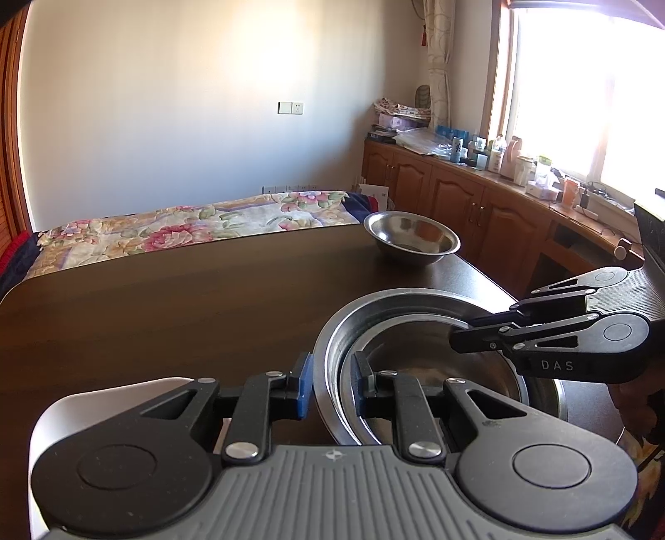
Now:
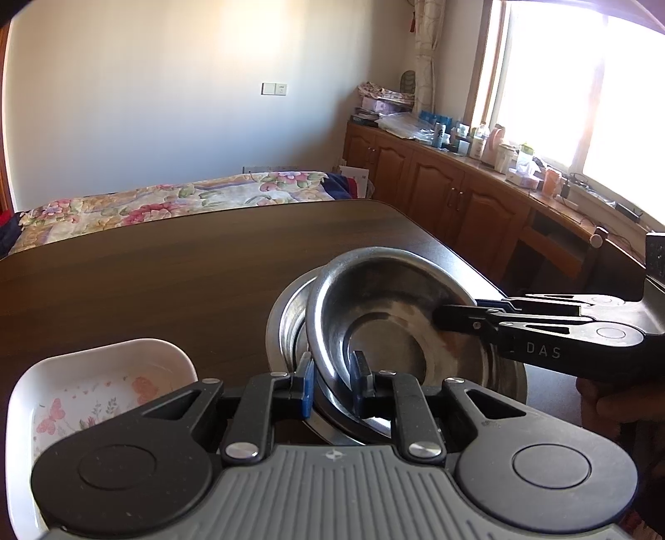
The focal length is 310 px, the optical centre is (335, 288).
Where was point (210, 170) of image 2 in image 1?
[230, 191]
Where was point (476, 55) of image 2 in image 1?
[489, 66]
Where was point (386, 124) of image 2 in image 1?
[403, 140]
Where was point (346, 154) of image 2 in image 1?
[365, 172]
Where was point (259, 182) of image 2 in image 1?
[280, 203]
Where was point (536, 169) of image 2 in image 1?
[555, 180]
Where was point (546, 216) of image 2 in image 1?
[567, 227]
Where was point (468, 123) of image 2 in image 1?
[485, 137]
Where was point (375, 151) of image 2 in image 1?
[394, 168]
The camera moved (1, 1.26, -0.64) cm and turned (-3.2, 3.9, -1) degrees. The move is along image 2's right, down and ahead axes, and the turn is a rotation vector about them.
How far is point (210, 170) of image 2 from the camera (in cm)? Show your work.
Match in image 1: (230, 191)
Lens distortion: too large to triangulate
Depth ~ 191.0 cm
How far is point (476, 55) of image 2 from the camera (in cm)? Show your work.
Match in image 1: (489, 66)
Lens distortion: too large to triangulate
Depth ~ 139.7 cm
